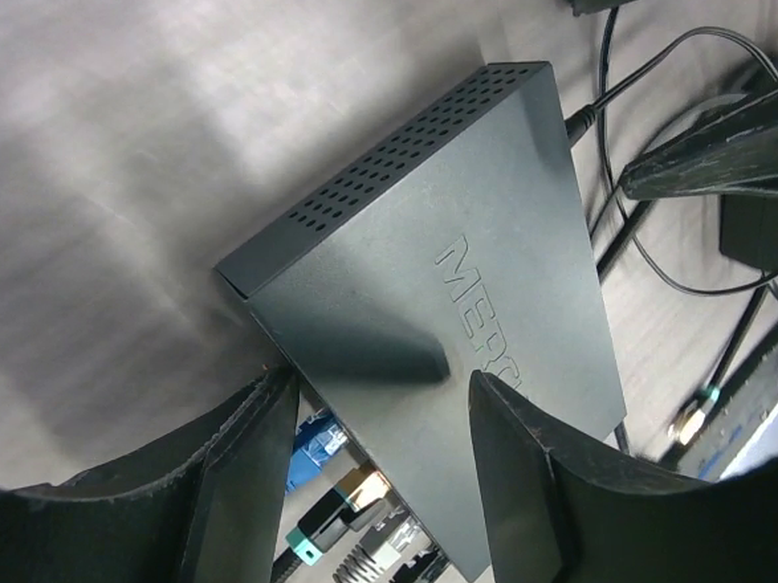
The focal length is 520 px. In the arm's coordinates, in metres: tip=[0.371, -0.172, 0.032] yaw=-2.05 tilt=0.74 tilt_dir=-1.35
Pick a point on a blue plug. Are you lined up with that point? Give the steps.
Blue plug: pixel (314, 441)
Going straight down, the gripper lands at: (380, 378)
Error right in the picture ≈ -0.023 m
Error up in the picture ≈ -0.013 m
Picture right, in the arm's axes = (cos(yaw), sin(yaw)) = (cos(-2.05), sin(-2.05)) = (-0.461, -0.887)
Picture up, in the arm's axes = (-sin(yaw), cos(yaw)) = (0.887, -0.461)
Move = error right × picture right + error up × picture up = -0.023 × (-0.461, -0.887) + (-0.013) × (0.887, -0.461) = (-0.001, 0.026) m
Target = tip + move = (0.371, -0.172) + (-0.001, 0.026) = (0.370, -0.146) m
Distance to move = √((-0.001)² + 0.026²) = 0.026 m
Lined up (within 0.02 m)? 0.026 ≥ 0.02, so no
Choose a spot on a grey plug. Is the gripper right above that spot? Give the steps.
Grey plug: pixel (371, 557)
Going straight down, the gripper lands at: (380, 378)
Error right in the picture ≈ -0.007 m
Error up in the picture ≈ -0.065 m
Picture right, in the arm's axes = (cos(yaw), sin(yaw)) = (cos(-2.05), sin(-2.05)) = (-0.461, -0.887)
Picture up, in the arm's axes = (-sin(yaw), cos(yaw)) = (0.887, -0.461)
Move = error right × picture right + error up × picture up = -0.007 × (-0.461, -0.887) + (-0.065) × (0.887, -0.461) = (-0.054, 0.036) m
Target = tip + move = (0.371, -0.172) + (-0.054, 0.036) = (0.317, -0.136) m
Distance to move = √((-0.054)² + 0.036²) = 0.065 m
Lined up (within 0.02 m)? 0.065 ≥ 0.02, so no
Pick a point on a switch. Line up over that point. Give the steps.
Switch: pixel (457, 298)
Going straight down, the gripper lands at: (380, 378)
Error right in the picture ≈ 0.020 m
Error up in the picture ≈ 0.023 m
Picture right, in the arm's axes = (cos(yaw), sin(yaw)) = (cos(-2.05), sin(-2.05)) = (-0.461, -0.887)
Picture up, in the arm's axes = (-sin(yaw), cos(yaw)) = (0.887, -0.461)
Move = error right × picture right + error up × picture up = 0.020 × (-0.461, -0.887) + 0.023 × (0.887, -0.461) = (0.011, -0.028) m
Target = tip + move = (0.371, -0.172) + (0.011, -0.028) = (0.382, -0.200) m
Distance to move = √(0.011² + (-0.028)²) = 0.030 m
Lined up before the move (within 0.02 m)? 0.030 ≥ 0.02, so no
